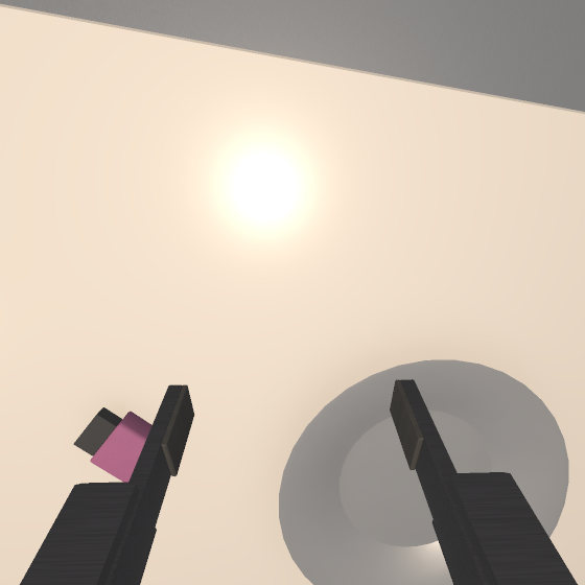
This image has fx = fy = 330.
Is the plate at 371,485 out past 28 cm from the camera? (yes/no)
No
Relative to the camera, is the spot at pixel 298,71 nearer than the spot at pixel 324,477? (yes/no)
Yes
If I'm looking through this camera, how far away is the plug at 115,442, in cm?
~16.9 cm
